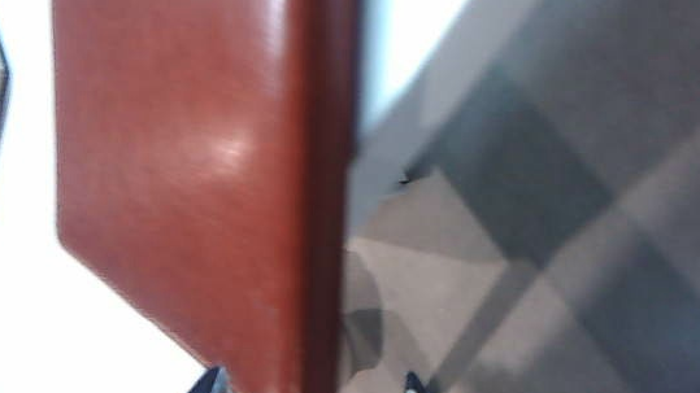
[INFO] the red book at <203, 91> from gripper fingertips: 73 mm
